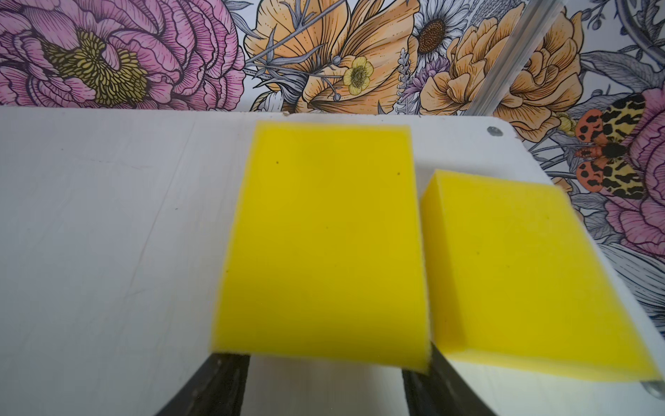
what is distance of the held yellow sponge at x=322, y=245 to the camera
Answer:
0.082 m or so.
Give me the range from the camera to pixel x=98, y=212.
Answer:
It's about 0.135 m away.
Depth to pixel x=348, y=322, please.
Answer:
Approximately 0.075 m.
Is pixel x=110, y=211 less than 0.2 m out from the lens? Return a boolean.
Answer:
True
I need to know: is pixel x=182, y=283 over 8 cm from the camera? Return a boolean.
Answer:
True
